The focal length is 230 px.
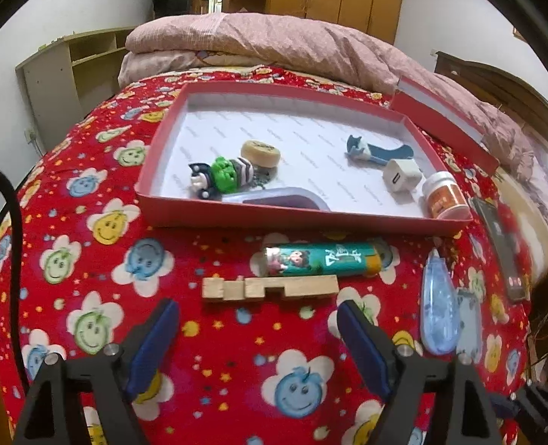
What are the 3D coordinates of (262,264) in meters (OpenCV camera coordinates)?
(-0.007, 0.026, 0.140)

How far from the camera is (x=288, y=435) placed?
8.4 centimetres

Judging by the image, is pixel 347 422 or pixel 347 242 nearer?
pixel 347 422

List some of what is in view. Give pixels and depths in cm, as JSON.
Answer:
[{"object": "teal printed tube", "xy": [322, 260], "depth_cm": 13.7}, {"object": "round wooden disc", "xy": [261, 153], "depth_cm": 16.8}, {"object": "white charger", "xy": [403, 175], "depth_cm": 18.5}, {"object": "notched wooden block", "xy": [270, 287], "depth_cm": 12.2}, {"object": "small jar", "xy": [445, 200], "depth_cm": 16.9}, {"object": "red tray", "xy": [297, 217], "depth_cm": 13.7}]

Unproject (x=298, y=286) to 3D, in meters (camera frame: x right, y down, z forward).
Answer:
(0.014, 0.035, 0.125)

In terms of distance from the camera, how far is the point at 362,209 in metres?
0.181

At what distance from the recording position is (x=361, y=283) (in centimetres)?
14.3

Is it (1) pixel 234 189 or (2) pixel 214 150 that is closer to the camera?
(1) pixel 234 189

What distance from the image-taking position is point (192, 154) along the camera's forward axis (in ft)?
0.607

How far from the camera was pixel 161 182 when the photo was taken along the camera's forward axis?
0.520ft

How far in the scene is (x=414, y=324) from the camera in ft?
0.430

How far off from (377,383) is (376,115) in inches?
11.63

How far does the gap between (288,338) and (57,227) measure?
188mm

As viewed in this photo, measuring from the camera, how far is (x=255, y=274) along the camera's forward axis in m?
0.135

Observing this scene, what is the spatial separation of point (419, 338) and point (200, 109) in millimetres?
297

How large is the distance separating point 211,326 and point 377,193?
0.174 meters

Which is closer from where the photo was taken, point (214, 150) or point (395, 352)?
point (395, 352)

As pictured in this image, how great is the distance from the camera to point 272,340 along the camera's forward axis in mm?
115
